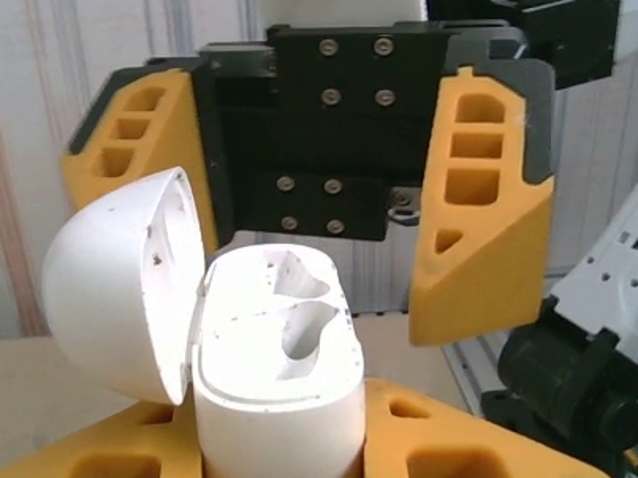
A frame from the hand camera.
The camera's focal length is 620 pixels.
- What depth would a depth sensor at the camera report for the white charging case at (279, 413)?
- 67 millimetres
- Please give distance of the point at (67, 420) from the white charging case at (279, 413).
- 584 millimetres
- Depth estimate for the point at (182, 442), please.
- 74 millimetres
